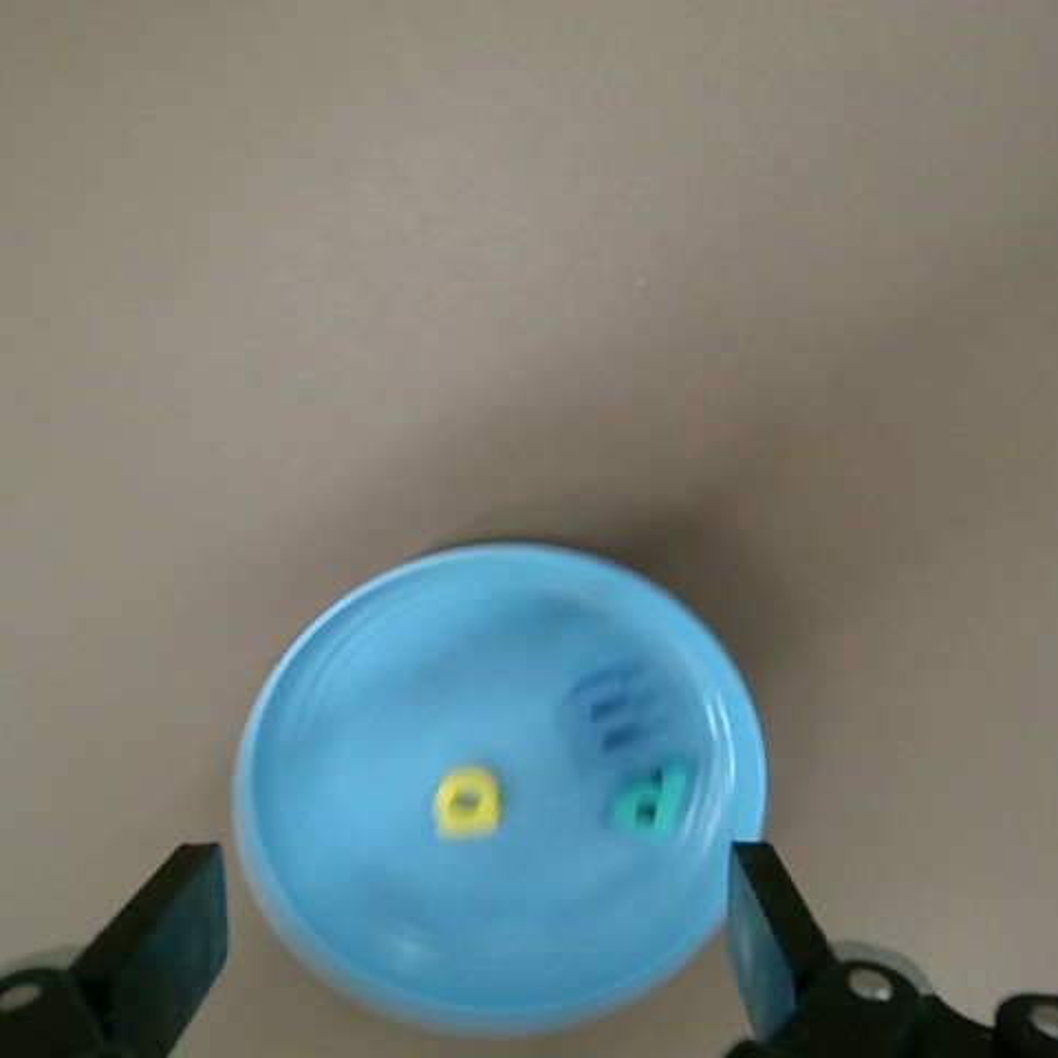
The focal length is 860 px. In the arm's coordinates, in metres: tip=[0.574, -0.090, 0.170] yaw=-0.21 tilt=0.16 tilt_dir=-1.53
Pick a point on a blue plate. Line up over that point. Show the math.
Blue plate: at (499, 781)
Spot straight below the gripper: (488, 605)
Error right in the picture ≈ 0.001 m
Error up in the picture ≈ -0.073 m
Picture right, in the arm's axes = (cos(yaw), sin(yaw)) = (cos(-0.21), sin(-0.21)) = (0.978, -0.208)
Picture up, in the arm's axes = (-sin(yaw), cos(yaw)) = (0.208, 0.978)
Move = error right × picture right + error up × picture up = 0.001 × (0.978, -0.208) + (-0.073) × (0.208, 0.978) = (-0.014, -0.072) m
Goal = tip + move = (0.574, -0.090) + (-0.014, -0.072) = (0.560, -0.162) m
Distance to move = √((-0.014)² + (-0.072)²) = 0.073 m
Lined up to begin with (within 0.02 m)? 0.073 ≥ 0.02, so no
